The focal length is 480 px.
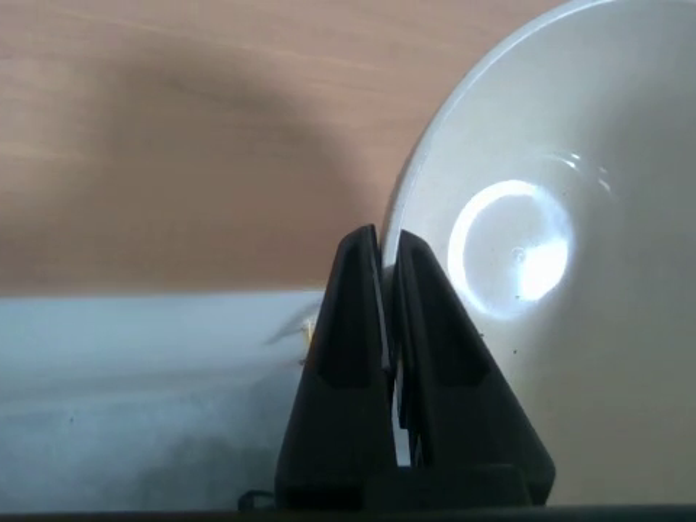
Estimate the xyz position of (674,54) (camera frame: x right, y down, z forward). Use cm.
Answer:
(9.5, -6.0, 13.7)

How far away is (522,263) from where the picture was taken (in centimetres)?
17.6

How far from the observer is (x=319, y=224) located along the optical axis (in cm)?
22.1

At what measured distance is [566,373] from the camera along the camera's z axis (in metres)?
0.17

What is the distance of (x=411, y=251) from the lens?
10.6 cm

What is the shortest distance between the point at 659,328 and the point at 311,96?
19.1 centimetres

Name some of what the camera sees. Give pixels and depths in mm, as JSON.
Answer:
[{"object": "large bowl", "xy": [612, 247], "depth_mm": 175}]

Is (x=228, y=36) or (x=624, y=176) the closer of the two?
(x=624, y=176)

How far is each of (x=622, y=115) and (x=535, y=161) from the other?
0.03 m

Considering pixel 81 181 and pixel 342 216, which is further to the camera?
pixel 342 216

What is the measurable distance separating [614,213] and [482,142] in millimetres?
64

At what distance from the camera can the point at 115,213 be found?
0.18 metres

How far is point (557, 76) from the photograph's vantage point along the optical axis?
140 mm

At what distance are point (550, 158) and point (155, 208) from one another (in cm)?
15.2

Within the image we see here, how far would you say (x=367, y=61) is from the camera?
281 millimetres

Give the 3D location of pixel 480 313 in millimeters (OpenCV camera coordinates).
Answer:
(49, 20, 174)

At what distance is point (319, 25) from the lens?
0.911 ft

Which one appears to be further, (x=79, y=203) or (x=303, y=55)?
(x=303, y=55)
